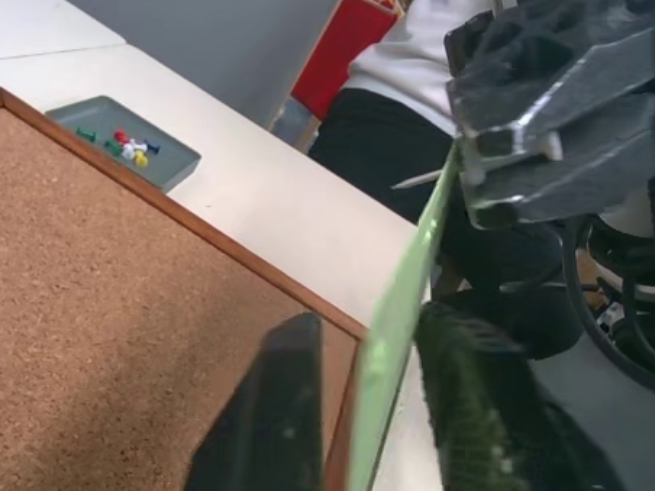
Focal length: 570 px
For this image, determine the depth of the tray @ (x=125, y=142). Report lengths in inches. A rough figure will do. Roughly 16 inches.
For this image, determine the depth of the spot at (x=596, y=257). Report lengths in inches. A rough figure will do. Roughly 10 inches.
For this image, determine the depth of the spot at (x=126, y=112). Report lengths in inches. A rough figure will do. Roughly 18 inches.
For this image, determine the depth of the spot at (x=87, y=471). Report lengths in inches. A rough figure will do. Roughly 7 inches.
